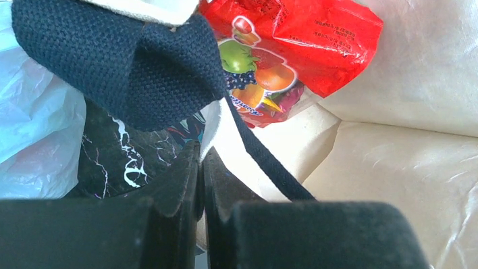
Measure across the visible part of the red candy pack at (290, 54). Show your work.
Real size ≈ 13.2 cm
Endpoints: (207, 0), (341, 87)
Size in the image = √((341 − 207)² + (87 − 0)²) = 160 px
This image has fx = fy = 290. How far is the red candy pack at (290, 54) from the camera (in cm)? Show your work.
Depth = focal length × real size / size in the image = 290 × 13.2 / 160 = 23.9 cm
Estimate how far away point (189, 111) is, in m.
0.11
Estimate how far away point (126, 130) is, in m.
0.34
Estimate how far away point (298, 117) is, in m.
0.38
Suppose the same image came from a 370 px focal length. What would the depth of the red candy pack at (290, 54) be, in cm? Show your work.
Depth = focal length × real size / size in the image = 370 × 13.2 / 160 = 30.5 cm
